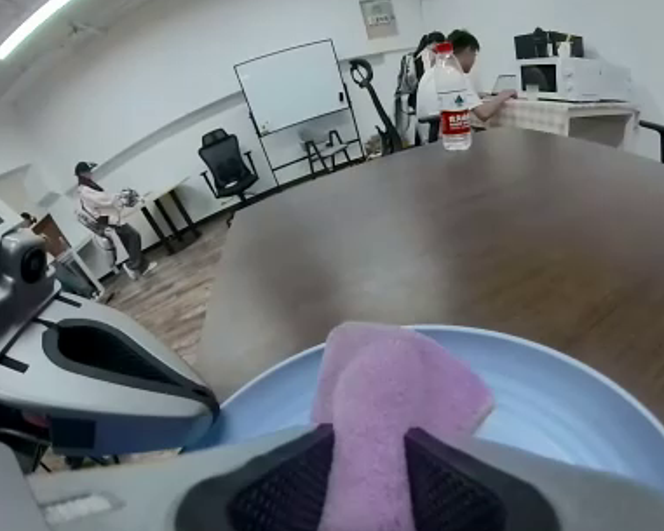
Which is nearest the camera out of the point at (x=237, y=216) and the fuzzy lilac cloth near (x=394, y=380)? Format: JSON
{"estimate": "fuzzy lilac cloth near (x=394, y=380)"}
How long would a straight line from the pale-blue plate near (x=588, y=418) to the fuzzy lilac cloth near (x=394, y=380) be in centimetres? Format: JSON
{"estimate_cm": 9.3}
What's the straight distance from the point at (x=176, y=429) over to the point at (x=164, y=235) in centimetres? Format: JSON
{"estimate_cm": 418.6}
Depth check: is the point at (x=164, y=235) in front of the pale-blue plate near (x=588, y=418) from the camera's point of view? Format: JSON
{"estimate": false}
Is the point at (x=370, y=241) more than 50 centimeters from where the picture was taken? Format: JSON
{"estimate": false}
Estimate how far the point at (x=237, y=216) lies from the point at (x=370, y=241) in the physical scene. [centimetres] Format: JSON
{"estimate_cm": 39.7}
